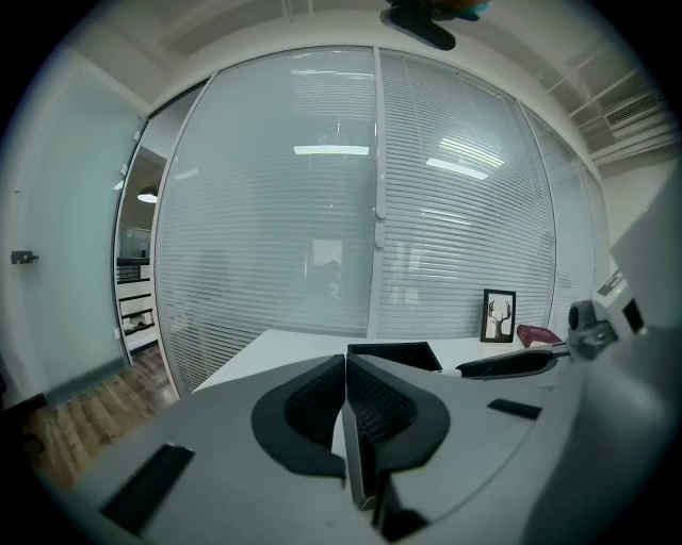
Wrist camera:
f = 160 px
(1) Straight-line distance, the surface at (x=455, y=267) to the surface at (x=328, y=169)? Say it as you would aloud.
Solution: Fifty-nine centimetres
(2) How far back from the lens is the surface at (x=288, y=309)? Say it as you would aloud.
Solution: Fifty-five centimetres
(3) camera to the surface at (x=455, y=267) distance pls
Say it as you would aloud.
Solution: Fifty-three centimetres
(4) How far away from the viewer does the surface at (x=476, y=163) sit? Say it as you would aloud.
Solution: Fifty centimetres
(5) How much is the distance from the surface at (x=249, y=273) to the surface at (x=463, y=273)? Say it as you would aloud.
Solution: Eighty centimetres
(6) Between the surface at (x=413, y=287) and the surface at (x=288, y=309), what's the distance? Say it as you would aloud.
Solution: Forty-five centimetres
